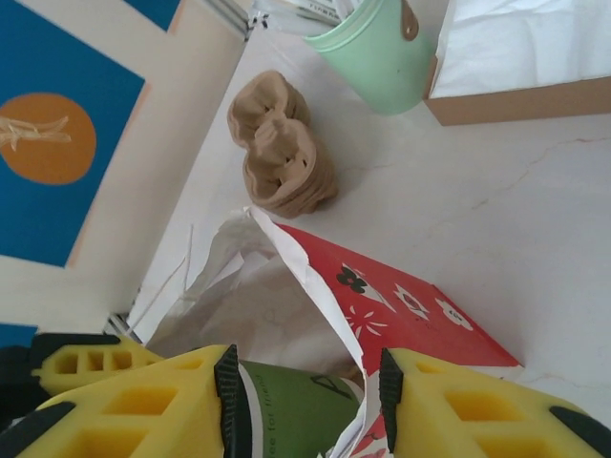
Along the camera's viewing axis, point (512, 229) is 354 millimetres out.
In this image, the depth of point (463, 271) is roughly 372 millimetres.
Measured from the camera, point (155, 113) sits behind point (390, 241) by 359 millimetres.
